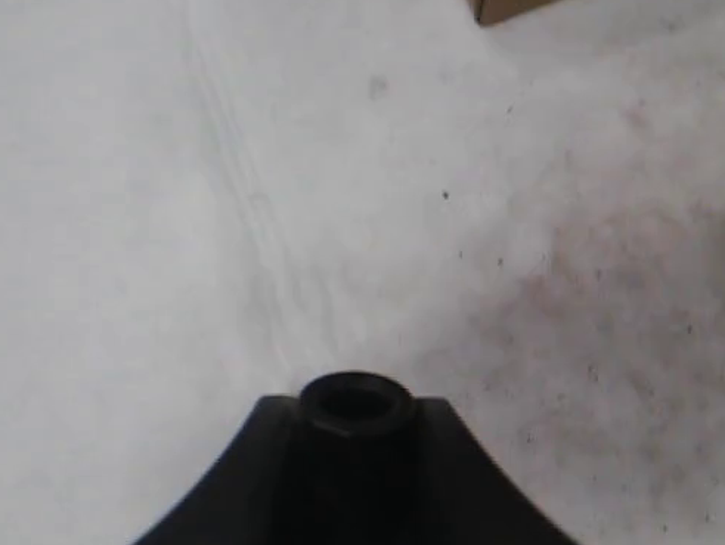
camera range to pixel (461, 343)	27 cm
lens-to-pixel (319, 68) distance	29 cm
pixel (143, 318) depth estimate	28 cm
